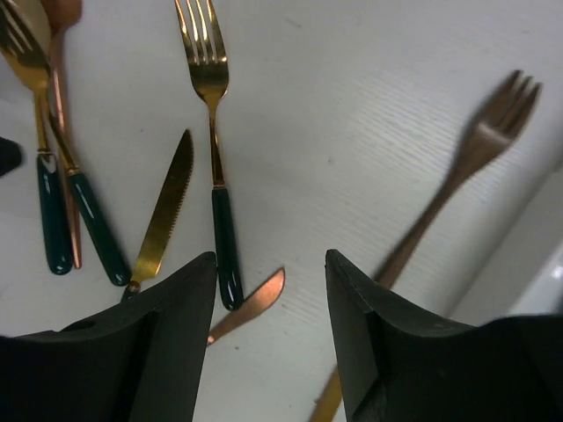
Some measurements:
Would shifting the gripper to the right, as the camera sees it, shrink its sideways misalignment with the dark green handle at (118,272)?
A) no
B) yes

A

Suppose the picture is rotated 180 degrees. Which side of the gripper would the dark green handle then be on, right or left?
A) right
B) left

A

